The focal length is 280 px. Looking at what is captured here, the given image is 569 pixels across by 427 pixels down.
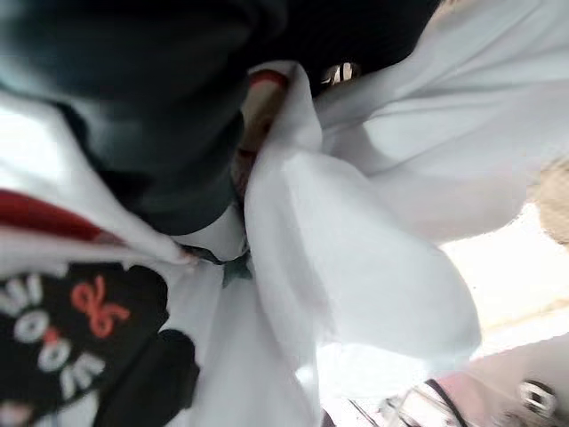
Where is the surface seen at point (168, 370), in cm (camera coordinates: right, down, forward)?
(-3.3, 4.7, 9.2)

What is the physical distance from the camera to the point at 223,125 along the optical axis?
0.072 meters

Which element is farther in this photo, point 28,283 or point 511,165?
point 511,165

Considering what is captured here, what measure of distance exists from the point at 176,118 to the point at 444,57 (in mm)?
111

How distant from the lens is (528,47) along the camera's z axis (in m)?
0.114

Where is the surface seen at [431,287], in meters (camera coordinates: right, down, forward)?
(0.054, 0.021, 0.095)

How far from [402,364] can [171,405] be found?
79mm

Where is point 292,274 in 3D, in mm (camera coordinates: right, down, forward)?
(7, 16, 95)

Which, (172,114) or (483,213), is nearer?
(172,114)

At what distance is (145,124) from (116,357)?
0.217ft

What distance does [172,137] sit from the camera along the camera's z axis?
6.5 centimetres

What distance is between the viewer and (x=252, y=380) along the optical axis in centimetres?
10.3

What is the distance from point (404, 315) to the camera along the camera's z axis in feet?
0.315

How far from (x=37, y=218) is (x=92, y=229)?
0.042 feet

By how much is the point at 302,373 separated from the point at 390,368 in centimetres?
3.2

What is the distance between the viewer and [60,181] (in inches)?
2.62

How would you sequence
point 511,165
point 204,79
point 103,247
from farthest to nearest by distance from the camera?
point 511,165
point 103,247
point 204,79

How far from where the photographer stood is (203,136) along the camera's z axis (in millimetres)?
69

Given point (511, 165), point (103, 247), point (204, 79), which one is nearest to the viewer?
point (204, 79)

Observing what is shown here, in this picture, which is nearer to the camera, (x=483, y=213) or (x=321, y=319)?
(x=321, y=319)

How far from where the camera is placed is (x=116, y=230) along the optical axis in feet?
0.261

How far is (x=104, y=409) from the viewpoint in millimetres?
80
